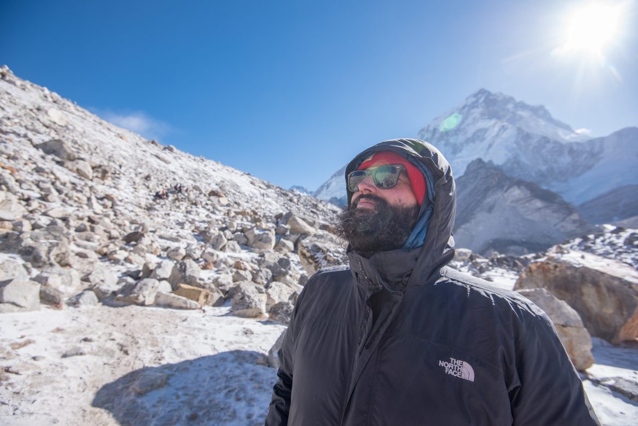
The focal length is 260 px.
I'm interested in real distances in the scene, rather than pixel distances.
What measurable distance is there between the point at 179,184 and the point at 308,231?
1035 cm

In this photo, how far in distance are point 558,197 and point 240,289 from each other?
59.3 m

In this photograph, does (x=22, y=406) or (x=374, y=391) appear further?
(x=22, y=406)

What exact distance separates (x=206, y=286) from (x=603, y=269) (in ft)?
30.4

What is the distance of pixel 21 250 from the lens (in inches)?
207

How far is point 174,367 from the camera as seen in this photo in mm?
3529

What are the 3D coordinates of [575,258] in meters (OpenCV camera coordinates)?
(6.87, 1.21, 7.09)

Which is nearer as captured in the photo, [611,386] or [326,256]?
[611,386]

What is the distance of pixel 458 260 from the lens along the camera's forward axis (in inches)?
802

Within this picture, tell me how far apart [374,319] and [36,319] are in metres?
5.11

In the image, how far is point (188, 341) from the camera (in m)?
4.14

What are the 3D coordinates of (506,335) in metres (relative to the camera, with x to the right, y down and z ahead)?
(0.84, 0.55, 1.19)

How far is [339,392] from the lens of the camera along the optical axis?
4.39 feet

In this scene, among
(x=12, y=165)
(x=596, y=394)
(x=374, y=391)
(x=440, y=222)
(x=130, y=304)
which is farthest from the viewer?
(x=12, y=165)

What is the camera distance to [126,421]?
2.65 meters

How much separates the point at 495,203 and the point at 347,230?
59.1 metres

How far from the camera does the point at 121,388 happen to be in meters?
3.03

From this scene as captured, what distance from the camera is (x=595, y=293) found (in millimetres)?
6102

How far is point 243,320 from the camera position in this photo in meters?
5.10

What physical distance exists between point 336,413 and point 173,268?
573cm

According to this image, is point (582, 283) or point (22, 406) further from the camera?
point (582, 283)

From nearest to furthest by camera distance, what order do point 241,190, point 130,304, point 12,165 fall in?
point 130,304 < point 12,165 < point 241,190

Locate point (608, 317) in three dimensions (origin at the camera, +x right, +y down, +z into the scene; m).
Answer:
(6.39, 2.30, 5.85)
